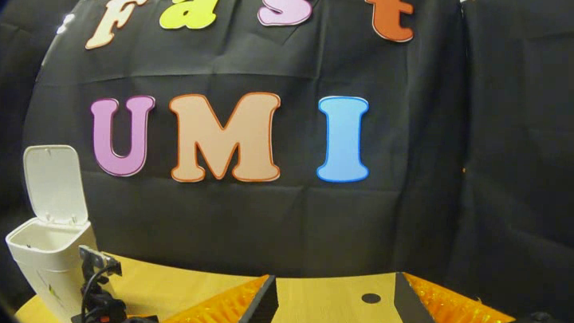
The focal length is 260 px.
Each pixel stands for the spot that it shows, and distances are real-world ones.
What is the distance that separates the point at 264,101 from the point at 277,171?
0.230 m

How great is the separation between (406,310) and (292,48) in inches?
31.29

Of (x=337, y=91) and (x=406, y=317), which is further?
(x=337, y=91)

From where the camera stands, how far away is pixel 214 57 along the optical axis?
746 mm

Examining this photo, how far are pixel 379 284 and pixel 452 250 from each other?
0.335 m

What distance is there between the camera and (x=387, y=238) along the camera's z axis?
75.0 centimetres

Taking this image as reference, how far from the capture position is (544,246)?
39.6cm

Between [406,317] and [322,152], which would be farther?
[322,152]

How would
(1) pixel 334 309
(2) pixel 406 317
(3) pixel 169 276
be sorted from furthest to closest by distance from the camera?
(3) pixel 169 276, (1) pixel 334 309, (2) pixel 406 317

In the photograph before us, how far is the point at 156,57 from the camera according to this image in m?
0.753

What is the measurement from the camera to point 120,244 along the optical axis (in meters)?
0.771

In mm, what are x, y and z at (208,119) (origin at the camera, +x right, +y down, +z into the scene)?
(-234, -144, 750)

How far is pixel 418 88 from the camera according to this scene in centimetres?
72.5

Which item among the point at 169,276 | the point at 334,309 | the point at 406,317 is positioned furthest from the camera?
the point at 169,276

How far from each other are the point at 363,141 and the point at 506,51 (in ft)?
1.969

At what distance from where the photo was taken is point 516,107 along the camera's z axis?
53.6 centimetres

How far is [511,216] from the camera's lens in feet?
1.759

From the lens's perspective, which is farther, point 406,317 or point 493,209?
point 493,209

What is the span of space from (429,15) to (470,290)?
1126 millimetres

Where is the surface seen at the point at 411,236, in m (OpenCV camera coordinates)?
(0.400, 0.272, 0.748)

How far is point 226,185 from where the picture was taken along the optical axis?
0.755 meters

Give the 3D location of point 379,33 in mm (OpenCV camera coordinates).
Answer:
(279, -484, 732)

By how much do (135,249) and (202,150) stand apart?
48.1cm
